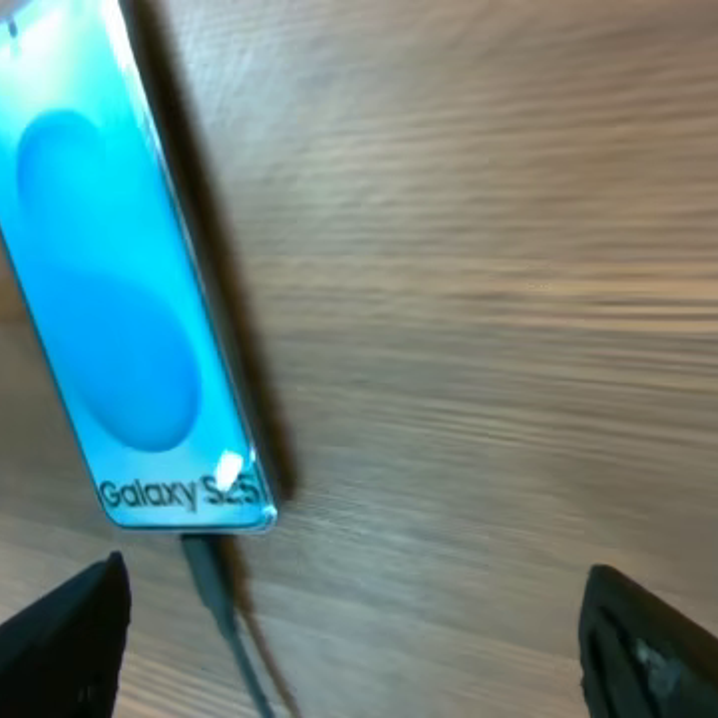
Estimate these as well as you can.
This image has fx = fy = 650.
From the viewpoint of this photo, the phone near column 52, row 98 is 0.16 meters away.
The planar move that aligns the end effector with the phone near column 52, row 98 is 0.08 meters to the left and 0.06 meters up.
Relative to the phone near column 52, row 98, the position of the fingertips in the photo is lower.
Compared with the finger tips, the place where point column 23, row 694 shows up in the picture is lower.
